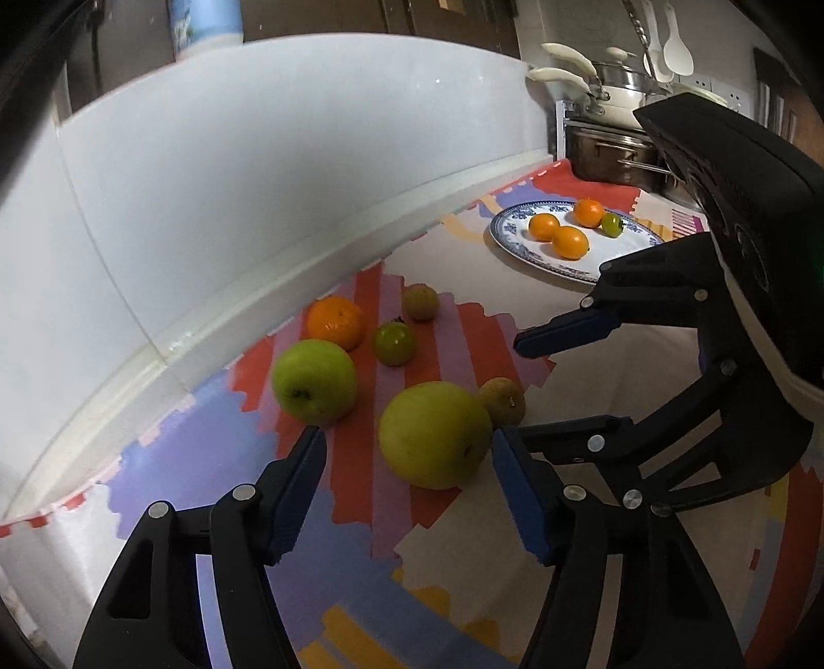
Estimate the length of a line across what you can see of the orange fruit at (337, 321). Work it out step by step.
Physical size: about 4.2 cm
Edges: (308, 311), (364, 331)
Apparent size = sqrt((364 - 308)^2 + (331 - 311)^2) = 59 px
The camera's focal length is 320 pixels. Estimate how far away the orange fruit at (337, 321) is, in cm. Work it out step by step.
Depth = focal length * physical size / apparent size = 320 * 4.2 / 59 = 22.8 cm
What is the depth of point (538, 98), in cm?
42.7
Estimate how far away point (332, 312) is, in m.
0.210
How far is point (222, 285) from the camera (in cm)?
21.3
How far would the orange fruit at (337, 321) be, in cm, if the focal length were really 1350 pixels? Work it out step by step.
Depth = focal length * physical size / apparent size = 1350 * 4.2 / 59 = 96.1 cm
